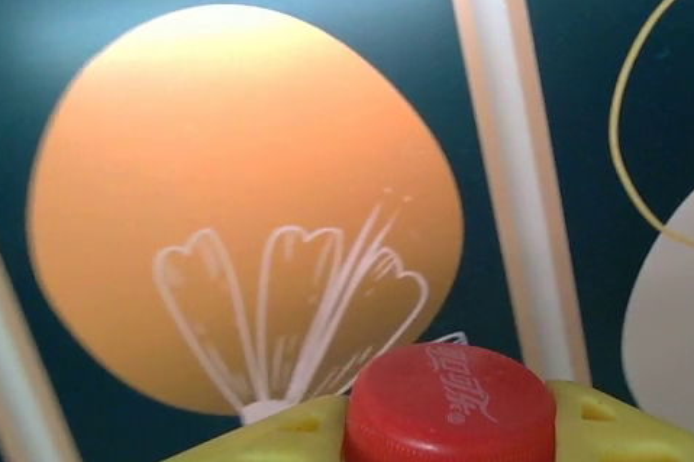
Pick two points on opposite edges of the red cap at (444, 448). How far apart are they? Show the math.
Physical size ~ 2.7 cm
Edges: (344, 448), (554, 448)
Apparent size = 554 - 344 = 210 px
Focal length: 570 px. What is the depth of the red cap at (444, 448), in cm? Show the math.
Depth = focal length * physical size / apparent size = 570 * 2.7 / 210 = 7.3 cm
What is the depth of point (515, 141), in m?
0.358
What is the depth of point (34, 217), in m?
0.346
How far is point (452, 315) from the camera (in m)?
0.379
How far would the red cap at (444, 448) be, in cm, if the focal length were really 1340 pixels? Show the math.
Depth = focal length * physical size / apparent size = 1340 * 2.7 / 210 = 17.2 cm
